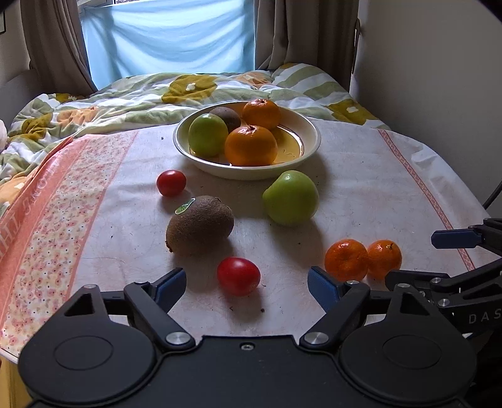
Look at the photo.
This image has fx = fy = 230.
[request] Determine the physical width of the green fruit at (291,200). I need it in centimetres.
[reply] Something like 5.3 cm.
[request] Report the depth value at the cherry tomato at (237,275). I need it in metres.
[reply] About 0.174 m.
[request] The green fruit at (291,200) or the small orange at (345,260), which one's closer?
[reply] Going with the small orange.
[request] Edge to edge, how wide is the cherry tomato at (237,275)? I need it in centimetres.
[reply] 3.4 cm wide.
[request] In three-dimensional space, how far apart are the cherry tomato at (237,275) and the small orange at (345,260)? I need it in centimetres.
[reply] 8.7 cm or so.
